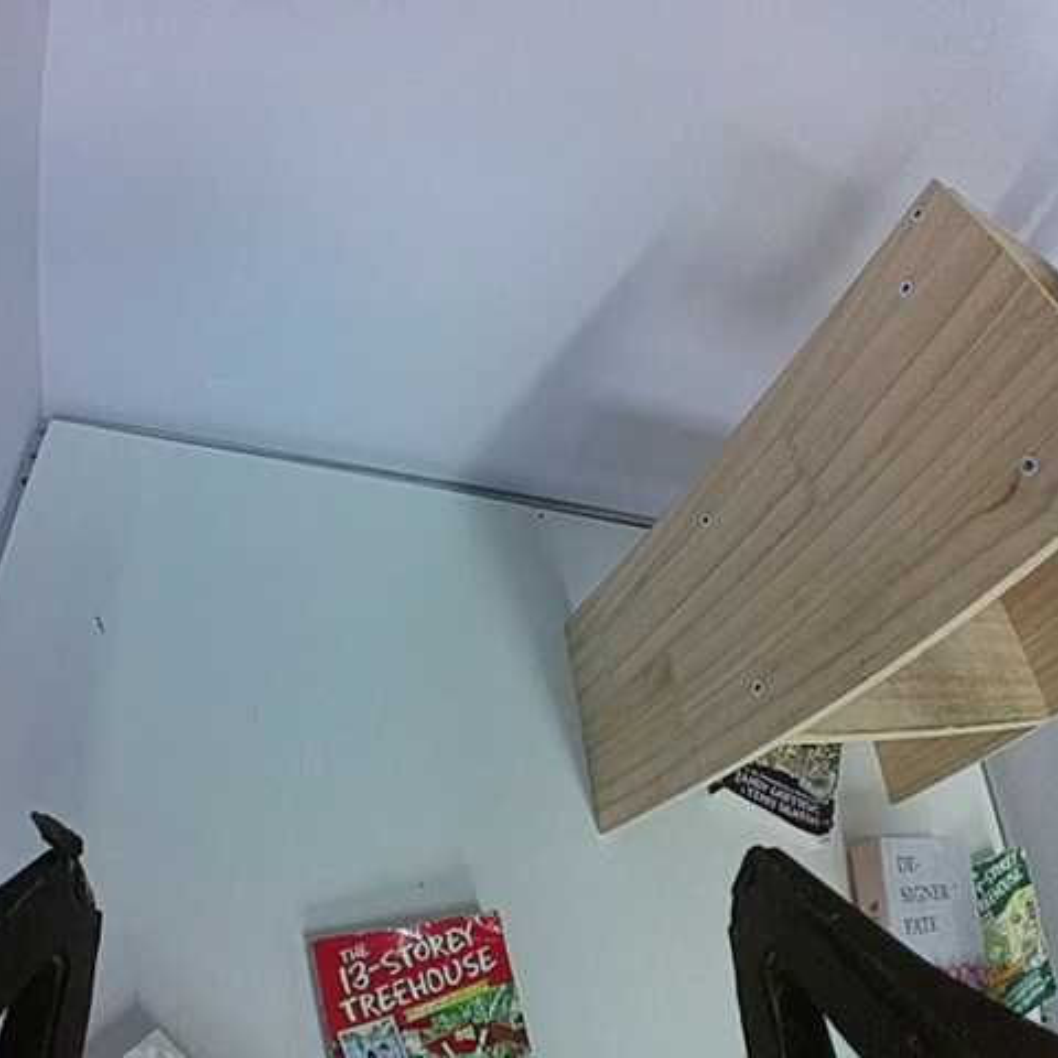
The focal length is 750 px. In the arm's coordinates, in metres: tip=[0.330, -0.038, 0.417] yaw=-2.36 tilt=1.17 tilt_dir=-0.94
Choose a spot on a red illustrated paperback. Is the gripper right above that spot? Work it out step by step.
Red illustrated paperback: pixel (424, 990)
Spot straight below the gripper: (201, 1003)
Error right in the picture ≈ 0.143 m
Error up in the picture ≈ 0.020 m
Picture right, in the arm's axes = (cos(yaw), sin(yaw)) = (cos(-2.36), sin(-2.36)) = (-0.710, -0.704)
Picture up, in the arm's axes = (-sin(yaw), cos(yaw)) = (0.704, -0.710)
Move = error right · picture right + error up · picture up = 0.143 · (-0.710, -0.704) + 0.020 · (0.704, -0.710) = (-0.087, -0.115) m
Target = tip + move = (0.330, -0.038) + (-0.087, -0.115) = (0.243, -0.153) m
Distance to move = √((-0.087)² + (-0.115)²) = 0.144 m
Lined up (within 0.02 m)? 0.144 ≥ 0.02, so no
